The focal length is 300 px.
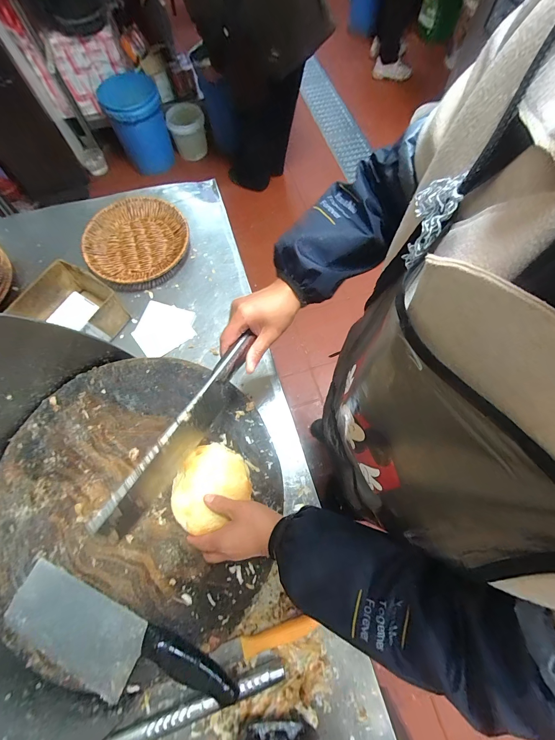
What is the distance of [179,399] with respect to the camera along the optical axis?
1.624 feet

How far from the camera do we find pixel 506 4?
1.29 meters

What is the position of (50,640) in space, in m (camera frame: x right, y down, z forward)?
(-0.286, 0.339, 0.383)

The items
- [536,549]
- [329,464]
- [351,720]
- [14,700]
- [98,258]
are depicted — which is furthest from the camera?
[329,464]

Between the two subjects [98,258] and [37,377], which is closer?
[37,377]

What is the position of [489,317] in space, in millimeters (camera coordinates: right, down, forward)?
(117, -29, 168)

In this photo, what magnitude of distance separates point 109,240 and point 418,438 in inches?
28.21

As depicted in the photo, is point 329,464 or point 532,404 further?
point 329,464

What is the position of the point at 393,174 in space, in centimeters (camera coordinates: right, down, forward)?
(12.3, -20.7, 32.2)

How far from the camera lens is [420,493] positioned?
10.19 inches

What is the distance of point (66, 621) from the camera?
1.271ft

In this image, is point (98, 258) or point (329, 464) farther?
point (329, 464)

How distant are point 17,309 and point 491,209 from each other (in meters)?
0.70

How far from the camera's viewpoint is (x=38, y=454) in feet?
1.53

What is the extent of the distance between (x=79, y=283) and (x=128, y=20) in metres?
2.12

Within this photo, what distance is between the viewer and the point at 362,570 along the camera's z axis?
0.28m

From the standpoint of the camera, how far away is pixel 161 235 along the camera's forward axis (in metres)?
0.67

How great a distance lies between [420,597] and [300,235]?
361 millimetres

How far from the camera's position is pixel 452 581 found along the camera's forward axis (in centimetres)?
24.5

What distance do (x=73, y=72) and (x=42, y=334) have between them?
6.821ft

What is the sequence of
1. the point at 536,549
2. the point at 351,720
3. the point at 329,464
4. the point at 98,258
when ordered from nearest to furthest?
the point at 536,549
the point at 351,720
the point at 98,258
the point at 329,464

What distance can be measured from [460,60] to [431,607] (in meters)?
2.13

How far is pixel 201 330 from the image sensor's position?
60.6cm
